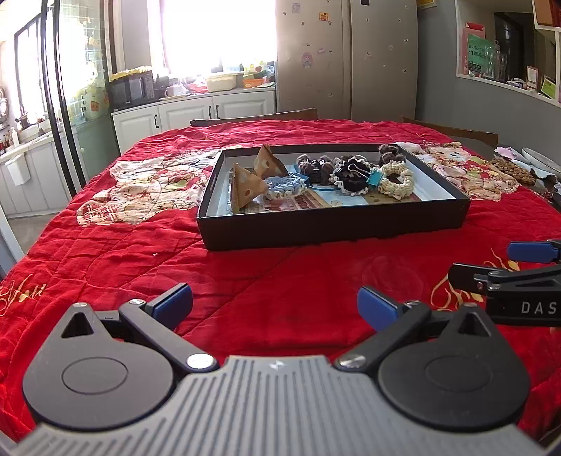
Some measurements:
**Question:** How far back from the lens is the spot at pixel (234, 176)?
a) 12.0 in
b) 2.6 in
c) 5.6 in
d) 1.2 in
**Answer:** a)

**Question:** How far back from the lens is the spot at pixel (242, 217)?
a) 6.3 in
b) 9.7 in
c) 2.7 in
d) 4.1 in
**Answer:** b)

**Question:** How far back from the lens is the spot at pixel (349, 348)?
a) 13.6 in
b) 28.2 in
c) 6.5 in
**Answer:** c)

**Question:** How far back from the lens is the spot at pixel (407, 307)?
a) 2.4 in
b) 5.5 in
c) 8.3 in
d) 3.7 in
**Answer:** d)

